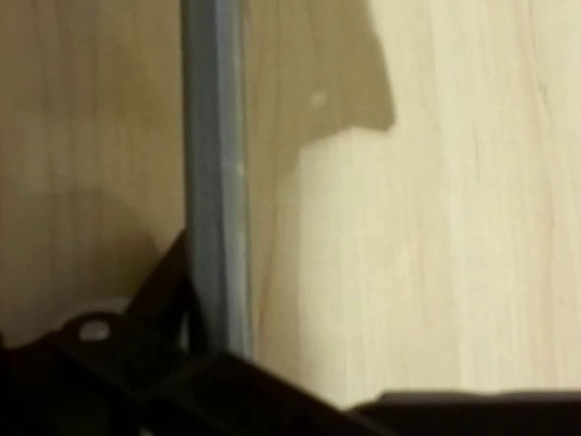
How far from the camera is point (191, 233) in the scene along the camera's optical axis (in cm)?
12.7

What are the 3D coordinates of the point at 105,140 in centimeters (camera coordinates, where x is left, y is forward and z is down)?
(4.2, 16.2, -1.8)

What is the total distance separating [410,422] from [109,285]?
0.275 feet

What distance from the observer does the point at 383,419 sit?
95 millimetres

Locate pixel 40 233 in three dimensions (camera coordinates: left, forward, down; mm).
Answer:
(52, 149, 3)

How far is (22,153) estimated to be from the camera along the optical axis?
14.9cm

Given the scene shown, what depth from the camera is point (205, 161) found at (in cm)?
12.7

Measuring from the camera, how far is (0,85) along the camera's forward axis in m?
0.148

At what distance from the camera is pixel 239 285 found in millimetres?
127

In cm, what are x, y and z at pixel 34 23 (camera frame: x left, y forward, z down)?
(5.6, 15.5, -4.3)

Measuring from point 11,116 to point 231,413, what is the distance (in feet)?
0.296

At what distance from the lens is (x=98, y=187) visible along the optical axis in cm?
15.9

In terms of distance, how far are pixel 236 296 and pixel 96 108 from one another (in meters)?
0.063

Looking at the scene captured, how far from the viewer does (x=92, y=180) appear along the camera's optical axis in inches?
6.23

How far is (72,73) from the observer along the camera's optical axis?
0.159m
